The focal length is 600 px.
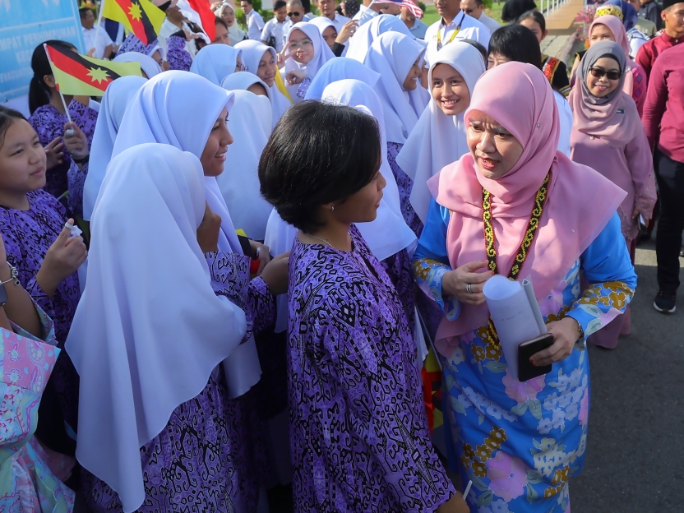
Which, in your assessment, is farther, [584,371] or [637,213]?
[637,213]

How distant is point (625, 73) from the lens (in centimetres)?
412

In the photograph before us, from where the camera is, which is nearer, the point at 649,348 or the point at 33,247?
the point at 33,247

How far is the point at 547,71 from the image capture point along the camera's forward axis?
4.65 metres

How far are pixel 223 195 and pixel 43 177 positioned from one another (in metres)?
0.90

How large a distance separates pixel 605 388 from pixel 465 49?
208 centimetres

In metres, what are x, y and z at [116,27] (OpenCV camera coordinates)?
(-2.97, -3.01, 7.72)

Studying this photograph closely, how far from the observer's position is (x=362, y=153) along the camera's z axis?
5.10 ft

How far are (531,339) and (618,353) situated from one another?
8.38ft

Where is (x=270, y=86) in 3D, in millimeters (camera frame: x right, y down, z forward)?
(-607, -1431, 5003)

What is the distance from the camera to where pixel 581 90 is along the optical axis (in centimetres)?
400

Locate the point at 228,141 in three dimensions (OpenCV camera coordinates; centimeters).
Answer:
(-45, -45, 232)

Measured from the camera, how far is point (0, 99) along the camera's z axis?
389cm

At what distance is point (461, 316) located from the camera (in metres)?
2.04

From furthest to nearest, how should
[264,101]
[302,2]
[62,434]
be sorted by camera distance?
[302,2], [264,101], [62,434]

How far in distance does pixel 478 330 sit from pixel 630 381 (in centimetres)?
204

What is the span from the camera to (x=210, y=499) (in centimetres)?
173

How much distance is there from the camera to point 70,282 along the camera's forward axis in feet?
7.14

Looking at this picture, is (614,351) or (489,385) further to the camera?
(614,351)

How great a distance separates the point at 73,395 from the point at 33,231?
0.64m

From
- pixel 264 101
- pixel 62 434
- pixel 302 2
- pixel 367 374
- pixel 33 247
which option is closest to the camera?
pixel 367 374

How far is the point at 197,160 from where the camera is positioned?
1.83m

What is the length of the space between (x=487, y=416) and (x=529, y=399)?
0.50ft
